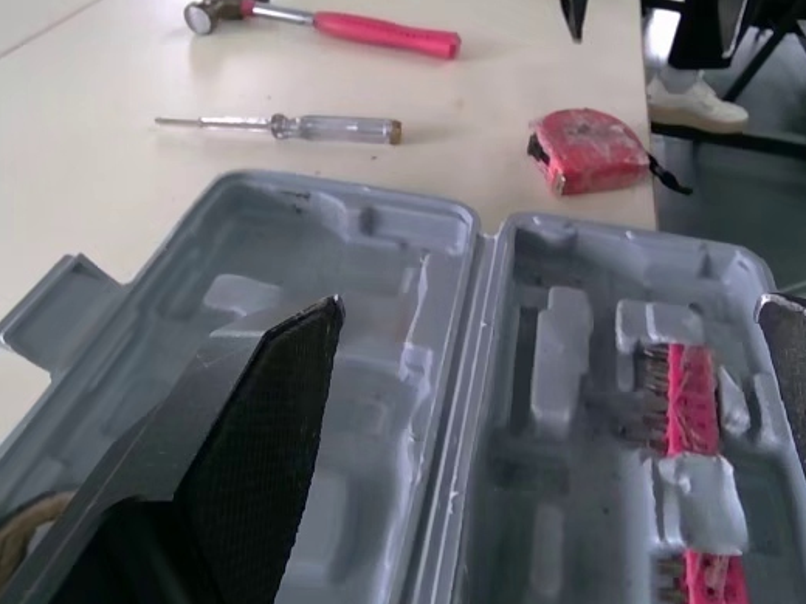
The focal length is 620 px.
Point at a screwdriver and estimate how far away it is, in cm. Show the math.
Pixel: (282, 127)
Edges: (155, 119), (400, 132)
Size in pixels = sqrt((400 - 155)^2 + (132 - 119)^2) = 245 px
Physical size ≈ 12.9 cm
Depth = focal length * physical size / size in pixels = 620 * 12.9 / 245 = 32.6 cm
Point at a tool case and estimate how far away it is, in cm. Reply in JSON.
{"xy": [502, 491], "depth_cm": 18.8}
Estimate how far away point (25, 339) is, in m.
0.186
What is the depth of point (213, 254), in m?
0.252
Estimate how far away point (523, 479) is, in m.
0.193
